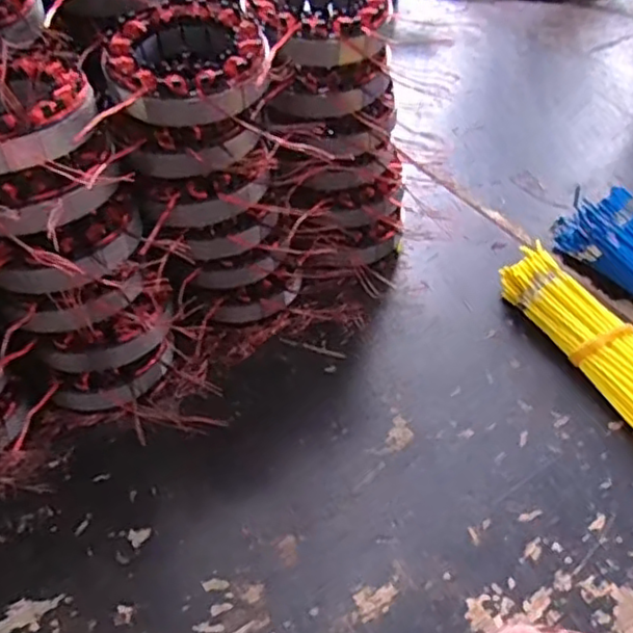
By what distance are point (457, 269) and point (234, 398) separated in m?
0.20

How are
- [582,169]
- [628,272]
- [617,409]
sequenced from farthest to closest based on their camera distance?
[582,169], [628,272], [617,409]

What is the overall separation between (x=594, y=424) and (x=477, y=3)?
0.63 m

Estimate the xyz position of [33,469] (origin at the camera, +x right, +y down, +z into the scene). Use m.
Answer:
(-0.164, 0.089, 0.403)

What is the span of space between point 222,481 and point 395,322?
6.63 inches

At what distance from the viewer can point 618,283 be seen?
49.7 cm

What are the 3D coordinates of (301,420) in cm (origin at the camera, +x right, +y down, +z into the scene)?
(-0.9, 6.5, 43.1)

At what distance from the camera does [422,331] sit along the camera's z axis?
0.48 meters

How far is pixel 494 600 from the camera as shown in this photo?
351 millimetres

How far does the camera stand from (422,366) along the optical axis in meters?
0.46

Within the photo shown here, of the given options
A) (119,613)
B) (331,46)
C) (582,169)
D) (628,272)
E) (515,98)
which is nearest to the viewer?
(119,613)

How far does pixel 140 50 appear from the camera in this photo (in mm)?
378

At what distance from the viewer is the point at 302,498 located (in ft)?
1.29

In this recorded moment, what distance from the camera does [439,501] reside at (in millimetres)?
390

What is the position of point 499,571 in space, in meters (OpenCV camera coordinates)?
(0.095, 0.132, 0.362)

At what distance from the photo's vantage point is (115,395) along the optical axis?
16.11 inches

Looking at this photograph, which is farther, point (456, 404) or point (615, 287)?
point (615, 287)

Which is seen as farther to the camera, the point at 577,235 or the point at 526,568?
the point at 577,235

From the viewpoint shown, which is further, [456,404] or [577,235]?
[577,235]

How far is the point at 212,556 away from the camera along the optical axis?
36.8cm

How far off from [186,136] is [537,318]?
0.26 m

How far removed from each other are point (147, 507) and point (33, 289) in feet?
0.44

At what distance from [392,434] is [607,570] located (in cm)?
13.5
